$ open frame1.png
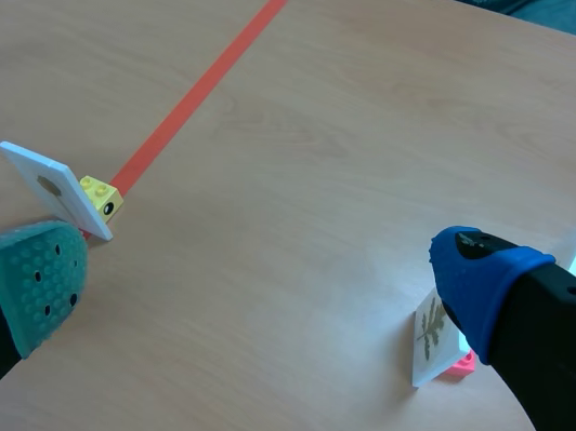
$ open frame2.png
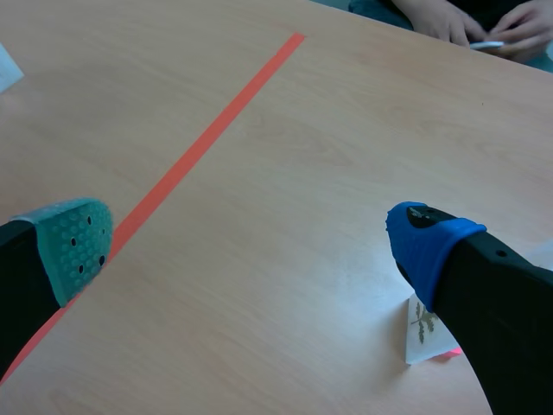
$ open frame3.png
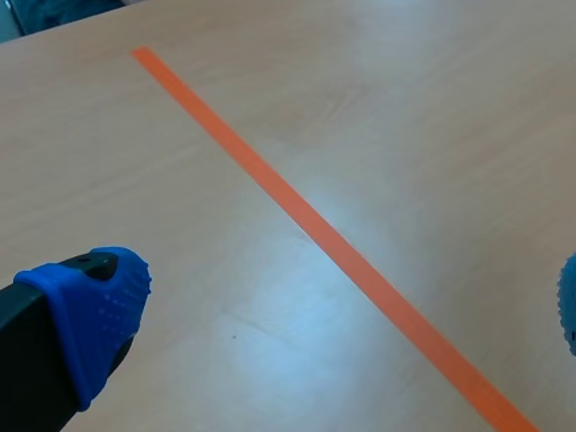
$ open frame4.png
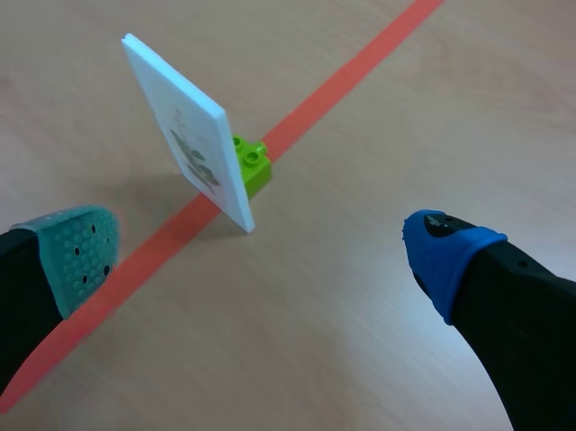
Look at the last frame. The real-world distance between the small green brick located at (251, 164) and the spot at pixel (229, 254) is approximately 5.4 cm.
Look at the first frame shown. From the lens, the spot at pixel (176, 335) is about 30.9 cm away.
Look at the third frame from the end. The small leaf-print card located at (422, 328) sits 25.9 cm from the camera.
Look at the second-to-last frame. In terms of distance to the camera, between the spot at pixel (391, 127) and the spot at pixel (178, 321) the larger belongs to the spot at pixel (391, 127).
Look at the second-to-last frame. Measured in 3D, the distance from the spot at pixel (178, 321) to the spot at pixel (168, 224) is 8.3 cm.
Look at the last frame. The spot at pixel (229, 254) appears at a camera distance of 20.6 cm.
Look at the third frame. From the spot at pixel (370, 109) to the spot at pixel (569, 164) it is 17.9 cm.
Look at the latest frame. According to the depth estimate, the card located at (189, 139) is 16.9 cm from the camera.
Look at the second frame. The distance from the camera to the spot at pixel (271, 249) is 33.3 cm.
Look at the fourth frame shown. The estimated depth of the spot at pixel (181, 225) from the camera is 21.5 cm.
